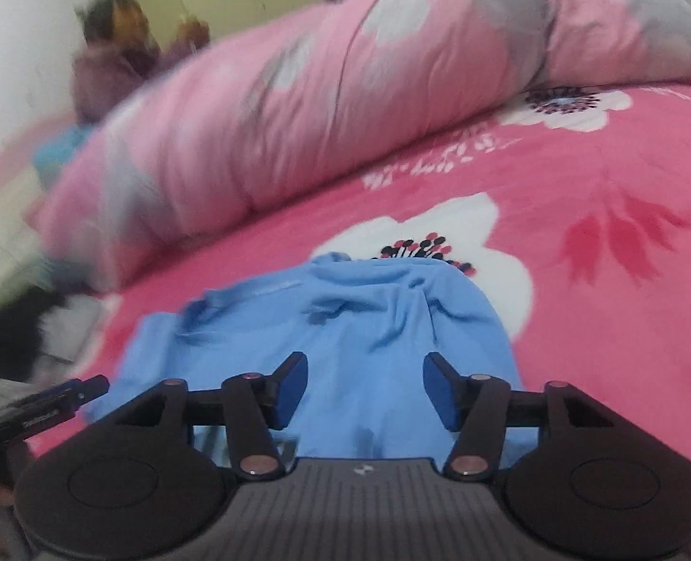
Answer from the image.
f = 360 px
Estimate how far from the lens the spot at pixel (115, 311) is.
54.2 cm

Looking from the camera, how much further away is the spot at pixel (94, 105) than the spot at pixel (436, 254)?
35.9 cm

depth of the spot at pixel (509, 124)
39.7 cm

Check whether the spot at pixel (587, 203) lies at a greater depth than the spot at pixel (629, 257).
yes

